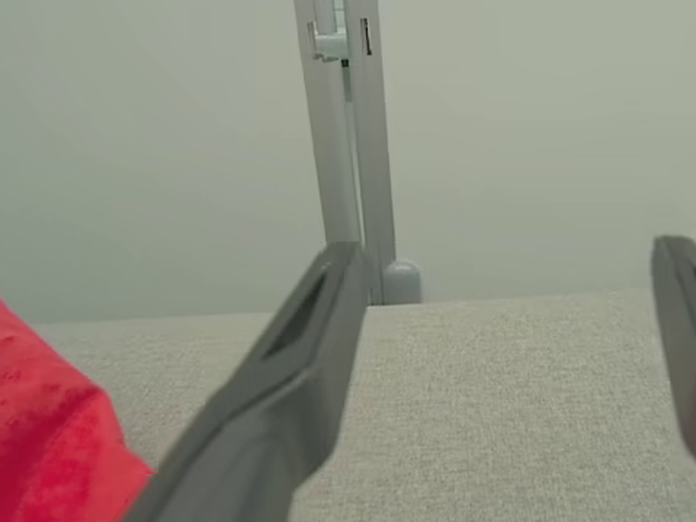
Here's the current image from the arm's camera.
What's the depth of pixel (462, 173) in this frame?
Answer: 74.9 centimetres
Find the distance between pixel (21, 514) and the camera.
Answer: 29.4 centimetres
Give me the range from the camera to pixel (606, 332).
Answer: 41.9 centimetres
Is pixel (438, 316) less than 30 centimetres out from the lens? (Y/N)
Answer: N
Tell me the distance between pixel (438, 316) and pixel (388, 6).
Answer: 35.4 centimetres
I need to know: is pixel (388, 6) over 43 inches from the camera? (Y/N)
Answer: N
